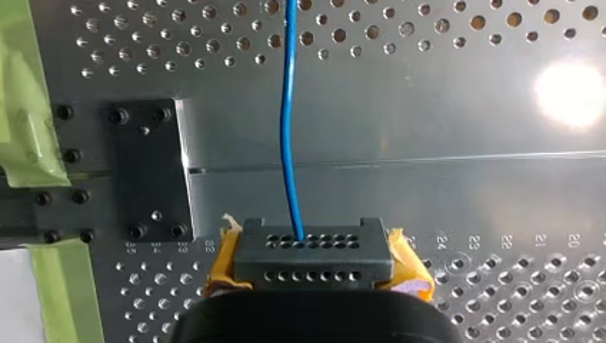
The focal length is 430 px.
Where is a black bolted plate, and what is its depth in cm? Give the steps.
Pixel: (150, 172)
Endpoints: (137, 100), (158, 241)
Size in the image = sqrt((158 - 137)**2 + (241 - 100)**2) = 143 px
True size ~ 9.8 cm
Depth = focal length * true size / size in the image = 430 * 9.8 / 143 = 29.5 cm
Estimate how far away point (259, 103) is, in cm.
27.8
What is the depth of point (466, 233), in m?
0.279
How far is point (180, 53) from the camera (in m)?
0.278
